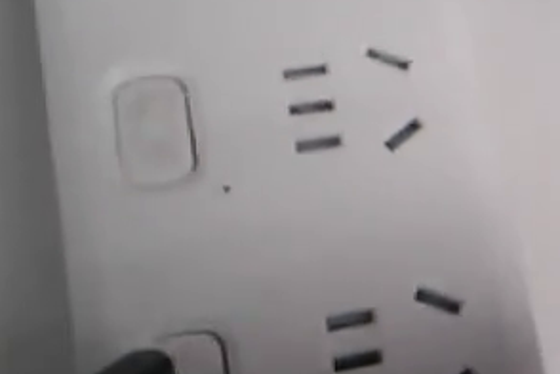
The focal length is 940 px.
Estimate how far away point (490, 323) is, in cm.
15.5
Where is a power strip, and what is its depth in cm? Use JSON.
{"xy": [275, 178], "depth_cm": 15.5}
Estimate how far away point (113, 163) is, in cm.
15.2
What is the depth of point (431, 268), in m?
0.155
